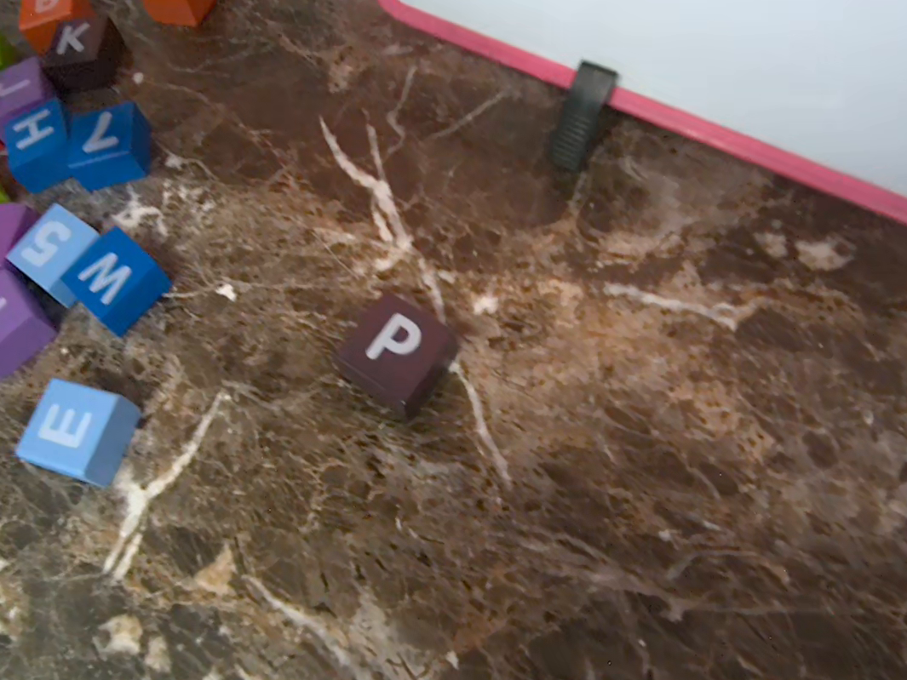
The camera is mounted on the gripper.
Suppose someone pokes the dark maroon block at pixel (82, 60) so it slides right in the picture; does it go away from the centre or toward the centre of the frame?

toward the centre

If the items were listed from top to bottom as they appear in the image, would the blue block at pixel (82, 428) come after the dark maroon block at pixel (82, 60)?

yes

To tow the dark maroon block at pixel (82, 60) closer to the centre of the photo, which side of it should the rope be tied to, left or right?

right

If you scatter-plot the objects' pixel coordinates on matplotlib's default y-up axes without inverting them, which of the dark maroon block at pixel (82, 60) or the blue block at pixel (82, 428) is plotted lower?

the dark maroon block

